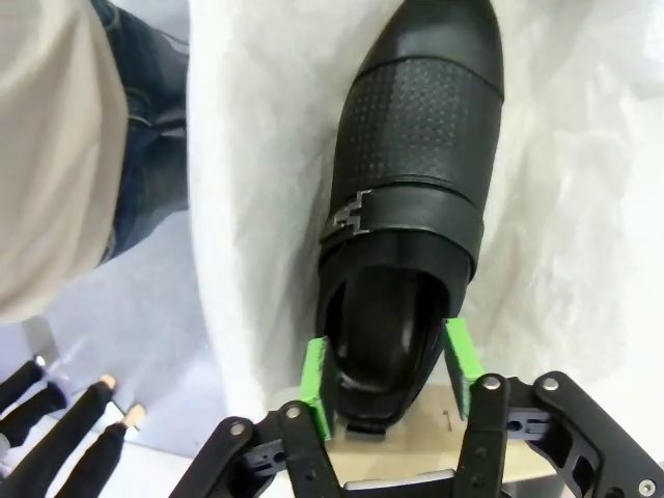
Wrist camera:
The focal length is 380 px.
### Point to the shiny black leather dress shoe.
(415, 134)

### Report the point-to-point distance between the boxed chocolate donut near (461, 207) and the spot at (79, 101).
The camera can't see the boxed chocolate donut from here.

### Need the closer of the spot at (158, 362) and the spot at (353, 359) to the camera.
The spot at (353, 359).

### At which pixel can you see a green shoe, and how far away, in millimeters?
There isn't a green shoe in this view.

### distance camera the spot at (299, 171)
About 174 mm.

